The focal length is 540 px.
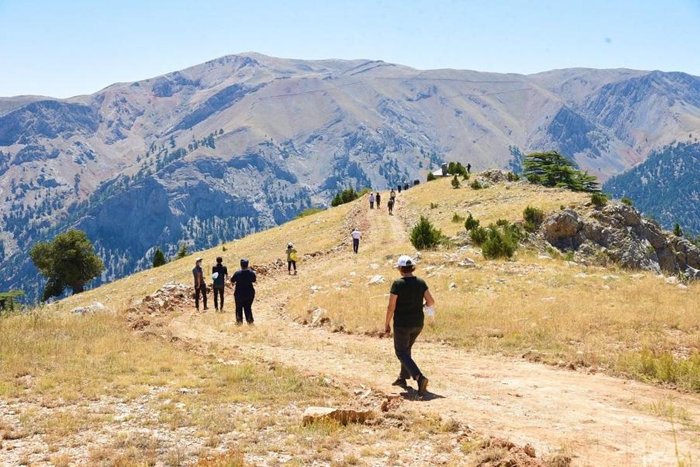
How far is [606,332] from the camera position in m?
14.9

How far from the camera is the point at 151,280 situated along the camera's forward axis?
4588cm

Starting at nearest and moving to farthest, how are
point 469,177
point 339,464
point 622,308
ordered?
point 339,464
point 622,308
point 469,177

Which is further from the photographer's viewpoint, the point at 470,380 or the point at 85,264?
the point at 85,264

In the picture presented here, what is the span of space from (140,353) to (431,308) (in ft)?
25.7

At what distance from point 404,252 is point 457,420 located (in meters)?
23.4

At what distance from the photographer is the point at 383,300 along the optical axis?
67.0ft

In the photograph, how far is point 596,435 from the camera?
8.21 meters

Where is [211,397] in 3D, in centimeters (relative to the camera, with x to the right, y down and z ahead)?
(-265, 313, 1039)

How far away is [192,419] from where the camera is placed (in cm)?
918

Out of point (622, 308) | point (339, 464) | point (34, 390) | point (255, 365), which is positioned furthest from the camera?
point (622, 308)

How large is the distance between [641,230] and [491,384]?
30.1 meters

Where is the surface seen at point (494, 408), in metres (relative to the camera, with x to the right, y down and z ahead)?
(2.59, 3.13, 9.73)

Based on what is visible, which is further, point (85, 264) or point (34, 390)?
point (85, 264)

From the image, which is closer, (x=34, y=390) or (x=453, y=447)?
(x=453, y=447)

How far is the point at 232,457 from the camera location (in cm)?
739

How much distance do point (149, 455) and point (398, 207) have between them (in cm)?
5159

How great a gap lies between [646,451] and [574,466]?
3.92 feet

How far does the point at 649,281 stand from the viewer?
21297 millimetres

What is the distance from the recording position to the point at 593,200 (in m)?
36.4

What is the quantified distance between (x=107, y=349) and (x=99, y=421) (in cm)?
553

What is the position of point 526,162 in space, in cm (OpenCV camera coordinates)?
(1899, -764, 5850)

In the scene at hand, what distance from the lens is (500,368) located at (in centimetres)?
1278
